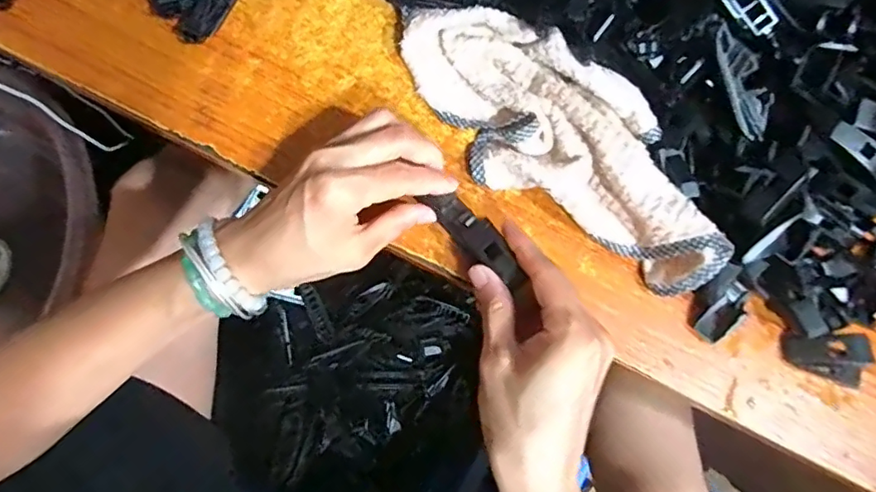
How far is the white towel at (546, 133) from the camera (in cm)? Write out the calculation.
Opposite edges: (405, 26), (733, 254)
Actual span ≈ 24.2 cm
Span in the image = √((733 - 405)² + (254 - 26)²) = 399 px
Focal length ≈ 550 px
Distance = focal length · actual span / span in the image = 550 · 24.2 / 399 = 33.4 cm
